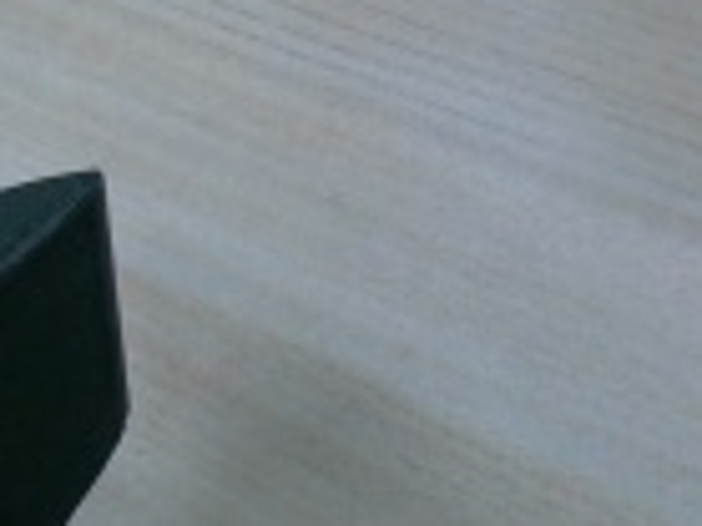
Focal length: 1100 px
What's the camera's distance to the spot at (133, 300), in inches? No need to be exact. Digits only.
5
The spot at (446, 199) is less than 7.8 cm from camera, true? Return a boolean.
False
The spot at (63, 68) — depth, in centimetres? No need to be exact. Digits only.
14
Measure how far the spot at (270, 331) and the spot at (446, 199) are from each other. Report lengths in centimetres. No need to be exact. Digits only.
2
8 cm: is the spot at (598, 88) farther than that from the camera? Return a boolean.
True
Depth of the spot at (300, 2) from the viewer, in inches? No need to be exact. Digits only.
5
